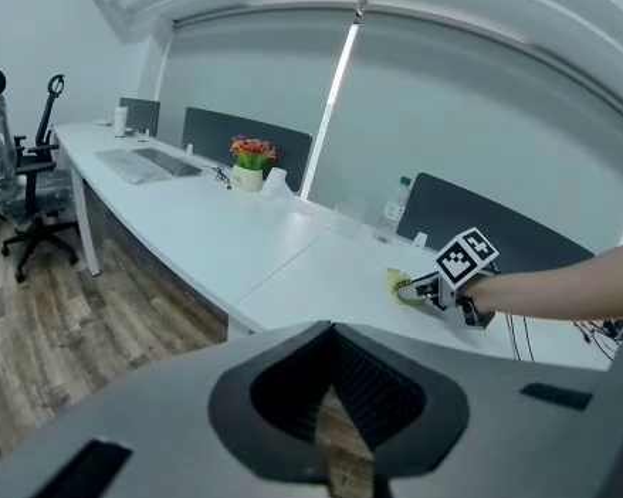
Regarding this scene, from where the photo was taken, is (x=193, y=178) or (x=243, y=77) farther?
(x=243, y=77)

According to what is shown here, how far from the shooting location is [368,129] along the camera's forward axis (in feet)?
2.940

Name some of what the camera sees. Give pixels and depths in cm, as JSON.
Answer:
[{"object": "packet", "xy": [402, 283], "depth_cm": 42.9}]

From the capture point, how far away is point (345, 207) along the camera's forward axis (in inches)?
25.32

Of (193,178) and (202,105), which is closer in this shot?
(193,178)

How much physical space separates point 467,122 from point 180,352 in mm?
1661

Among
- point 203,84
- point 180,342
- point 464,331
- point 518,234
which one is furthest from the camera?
point 203,84

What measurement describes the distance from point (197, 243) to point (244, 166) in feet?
1.448

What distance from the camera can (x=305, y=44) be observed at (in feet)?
2.811

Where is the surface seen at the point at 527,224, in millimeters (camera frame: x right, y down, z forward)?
(715, -57, 513)

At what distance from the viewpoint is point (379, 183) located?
96.3 cm

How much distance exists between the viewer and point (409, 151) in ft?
2.783

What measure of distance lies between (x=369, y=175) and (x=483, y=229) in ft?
1.866

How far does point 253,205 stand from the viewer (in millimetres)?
663

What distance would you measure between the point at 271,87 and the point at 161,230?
3.570ft

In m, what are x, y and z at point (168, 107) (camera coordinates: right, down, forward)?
(-1.296, -1.196, 1.463)

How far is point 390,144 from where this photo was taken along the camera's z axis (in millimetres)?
874

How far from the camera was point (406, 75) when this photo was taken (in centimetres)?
72.6
